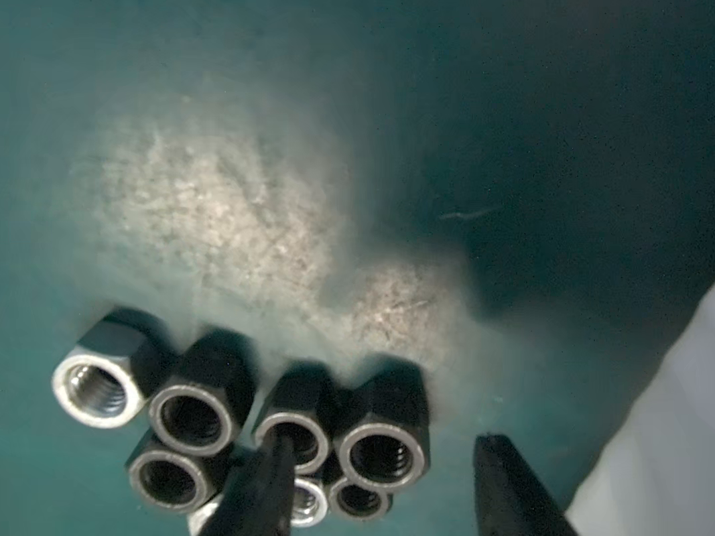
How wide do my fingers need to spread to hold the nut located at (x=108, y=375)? around 0.029 meters
